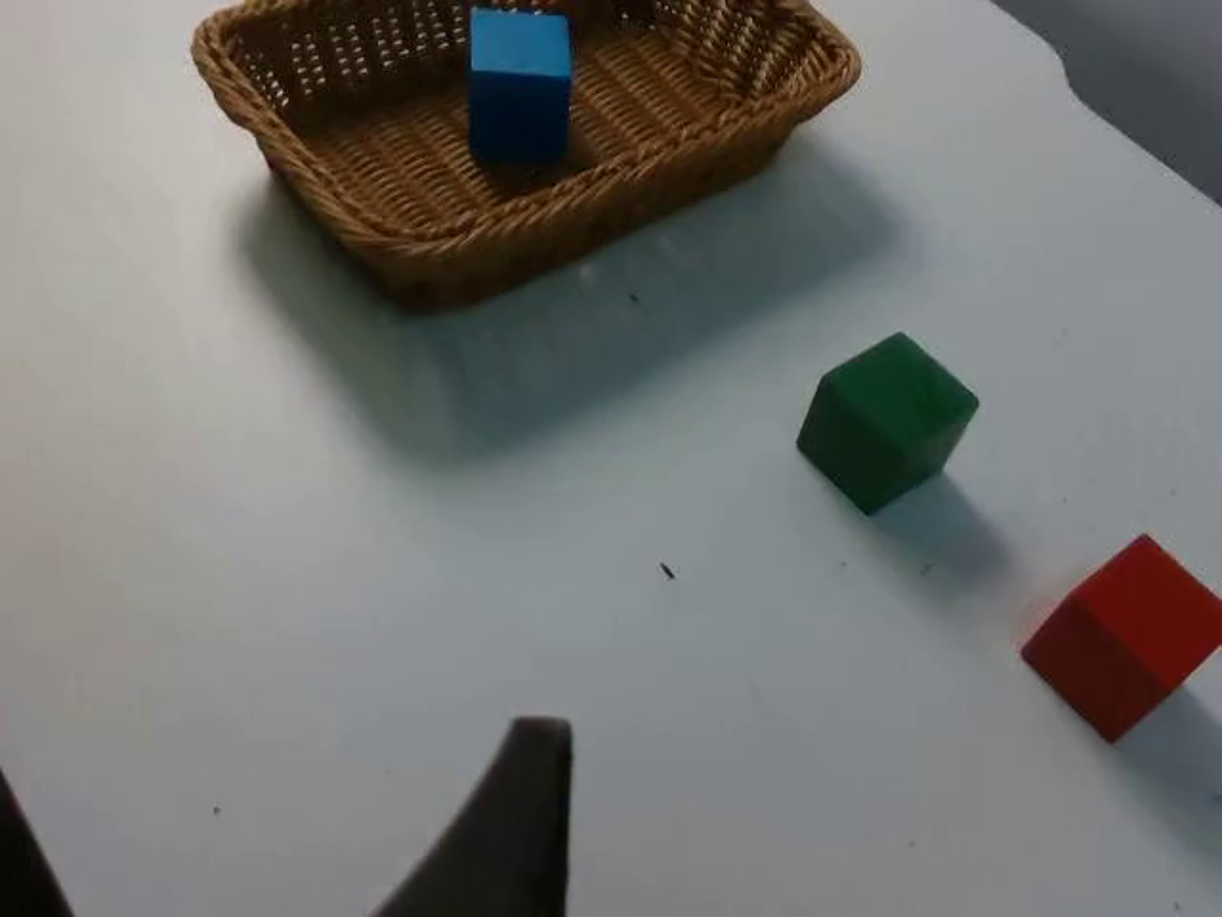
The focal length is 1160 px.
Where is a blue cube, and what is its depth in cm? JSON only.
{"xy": [518, 81], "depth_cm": 57.1}
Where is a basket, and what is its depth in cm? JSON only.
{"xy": [631, 161], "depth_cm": 53.5}
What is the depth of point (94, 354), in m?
0.52
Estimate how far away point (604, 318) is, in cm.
57.0
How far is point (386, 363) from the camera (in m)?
0.54
